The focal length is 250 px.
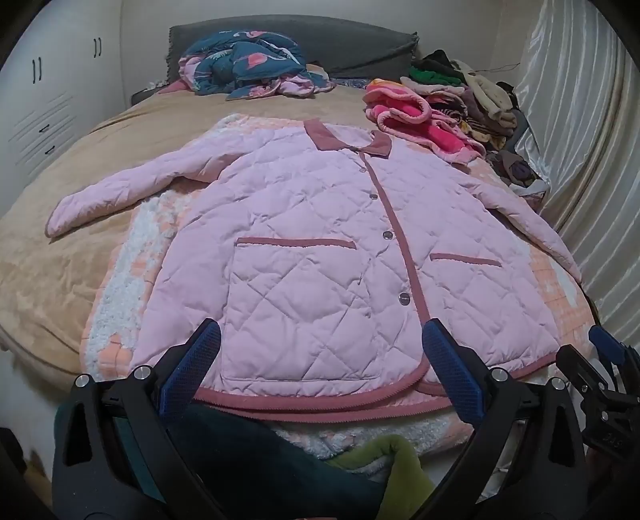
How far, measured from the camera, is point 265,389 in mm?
189

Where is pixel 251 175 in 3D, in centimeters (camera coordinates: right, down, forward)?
(-11.6, -13.4, 39.2)

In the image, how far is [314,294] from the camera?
0.245 meters

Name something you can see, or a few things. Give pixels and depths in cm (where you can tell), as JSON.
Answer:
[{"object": "collar", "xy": [325, 138], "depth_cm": 54.2}, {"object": "rumpled blue patterned garment", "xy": [248, 68], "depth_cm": 94.1}, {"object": "grey headboard", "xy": [320, 40]}, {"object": "bed", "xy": [80, 256]}, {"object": "pink quilted jacket", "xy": [304, 248], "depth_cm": 28.3}]

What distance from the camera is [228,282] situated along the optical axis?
247mm

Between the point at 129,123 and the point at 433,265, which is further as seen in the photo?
the point at 129,123

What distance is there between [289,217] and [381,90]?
829 millimetres

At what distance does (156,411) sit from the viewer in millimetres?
49

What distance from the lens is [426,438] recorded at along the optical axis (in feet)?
0.690

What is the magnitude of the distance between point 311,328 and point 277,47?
1.622 metres

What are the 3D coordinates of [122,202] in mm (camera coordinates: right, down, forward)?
(-359, -96, 334)

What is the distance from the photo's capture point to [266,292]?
0.241 m

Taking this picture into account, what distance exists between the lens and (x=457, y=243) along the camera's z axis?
1.099 feet

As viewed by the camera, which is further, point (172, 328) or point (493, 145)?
point (493, 145)

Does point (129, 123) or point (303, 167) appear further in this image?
point (129, 123)

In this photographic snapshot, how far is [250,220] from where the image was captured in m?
0.316

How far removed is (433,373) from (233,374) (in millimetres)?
193

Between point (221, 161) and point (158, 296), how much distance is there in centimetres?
29.7
